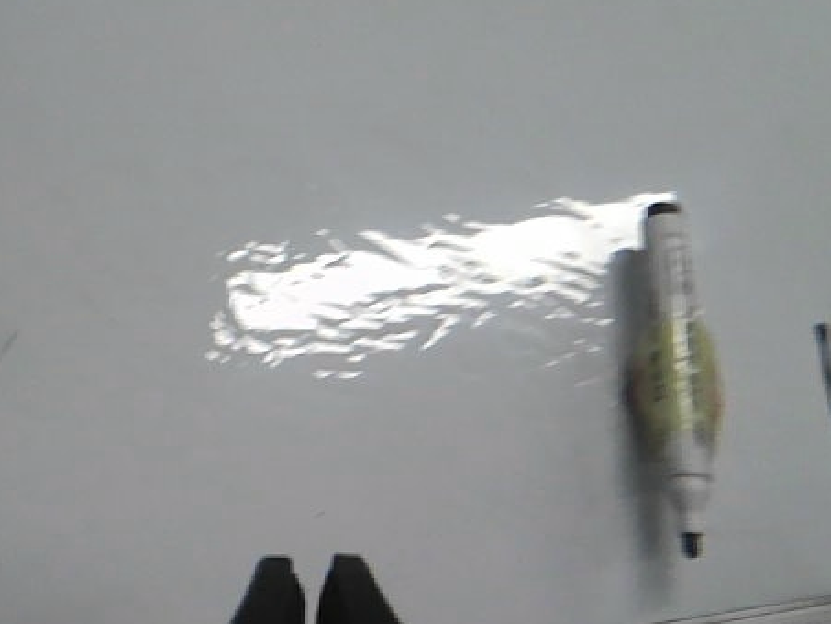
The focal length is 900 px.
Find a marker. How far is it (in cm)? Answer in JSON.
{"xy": [674, 388], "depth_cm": 29.3}
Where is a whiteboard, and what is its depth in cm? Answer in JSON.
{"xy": [22, 439], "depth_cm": 30.0}
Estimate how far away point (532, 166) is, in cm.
34.8
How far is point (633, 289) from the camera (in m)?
0.332
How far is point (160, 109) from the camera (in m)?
0.345
